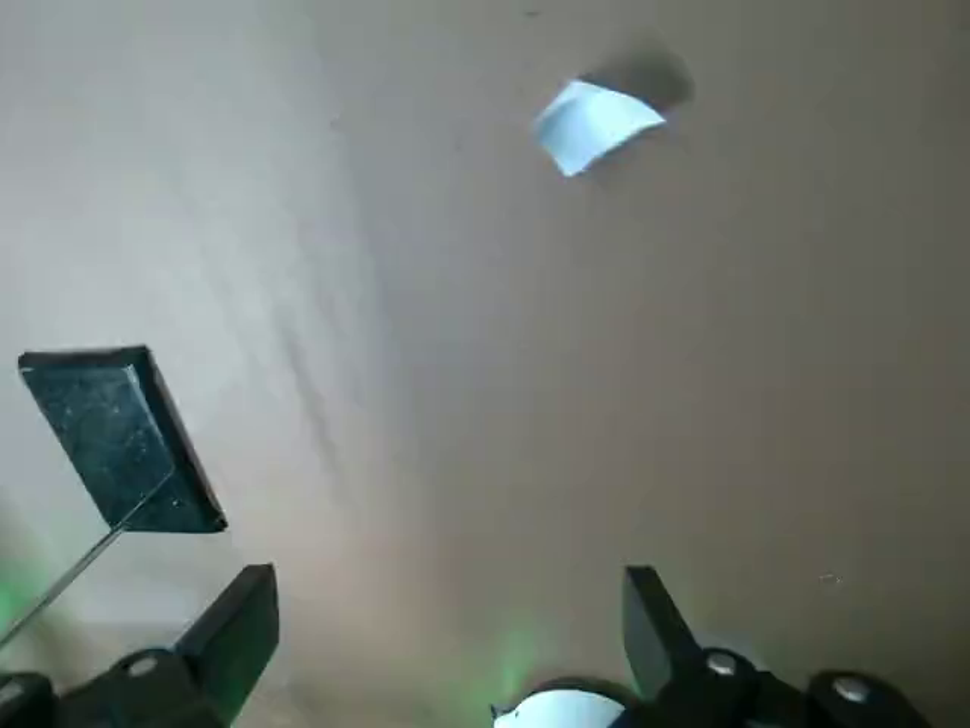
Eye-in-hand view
Q1. does the filter paper at (594, 125) fall within 500 millimetres of gripper tips
A1. Yes

